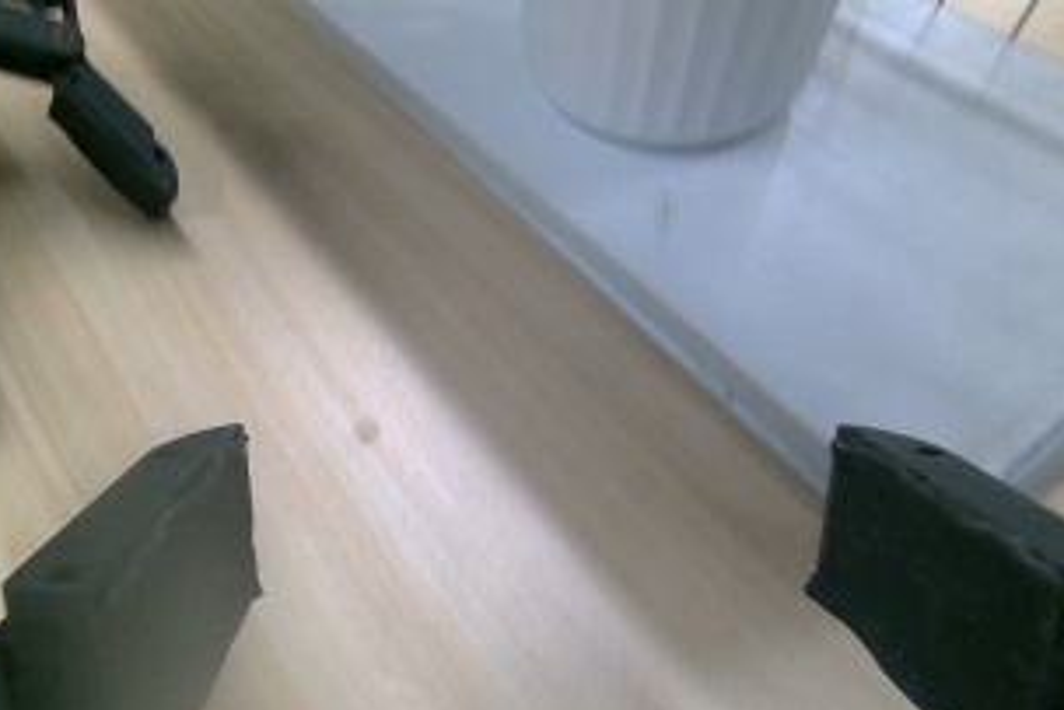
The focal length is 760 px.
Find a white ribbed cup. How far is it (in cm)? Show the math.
Pixel: (677, 75)
Edges: (533, 73), (810, 73)
Span in the image = 810 - 533 = 277 px
Actual span ≈ 7.7 cm
Distance = focal length · actual span / span in the image = 760 · 7.7 / 277 = 21.1 cm
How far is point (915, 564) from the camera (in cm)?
8.0
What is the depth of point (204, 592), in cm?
8.2
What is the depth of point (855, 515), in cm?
8.9
